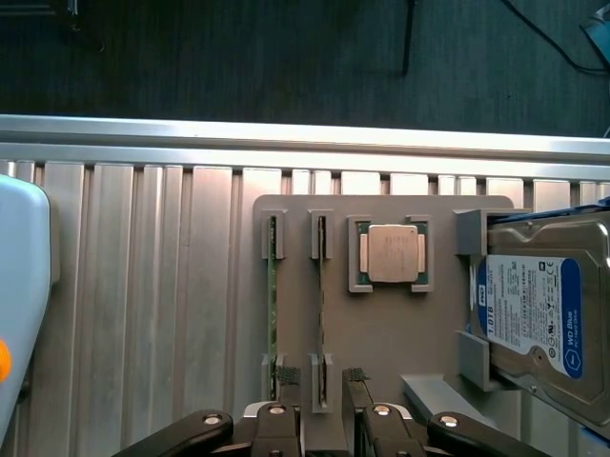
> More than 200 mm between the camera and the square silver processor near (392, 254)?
yes
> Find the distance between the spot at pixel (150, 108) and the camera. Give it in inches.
approximately 45.1 in
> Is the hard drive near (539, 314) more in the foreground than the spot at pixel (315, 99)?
yes
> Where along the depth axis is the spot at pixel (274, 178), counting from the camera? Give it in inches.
approximately 12.0 in
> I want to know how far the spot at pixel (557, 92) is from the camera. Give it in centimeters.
approximately 121.6 cm
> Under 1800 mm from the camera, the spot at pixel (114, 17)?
yes
